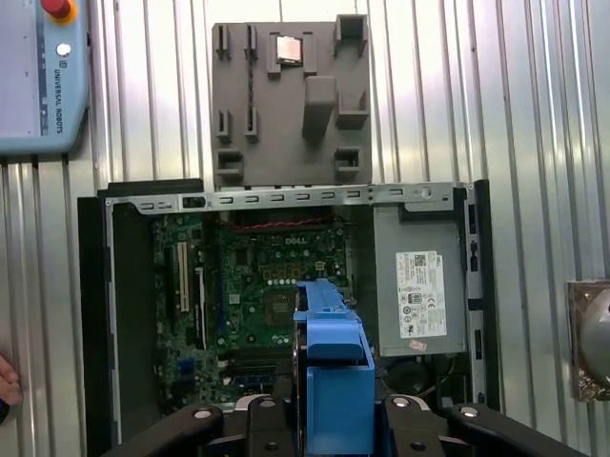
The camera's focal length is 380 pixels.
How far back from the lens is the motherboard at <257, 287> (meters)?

0.479

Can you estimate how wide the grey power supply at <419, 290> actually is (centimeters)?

7.8

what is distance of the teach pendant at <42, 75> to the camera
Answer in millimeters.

467

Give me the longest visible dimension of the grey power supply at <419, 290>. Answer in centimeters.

11.9

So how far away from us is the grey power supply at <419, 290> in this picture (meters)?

0.343

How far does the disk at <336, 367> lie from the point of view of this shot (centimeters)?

12.0

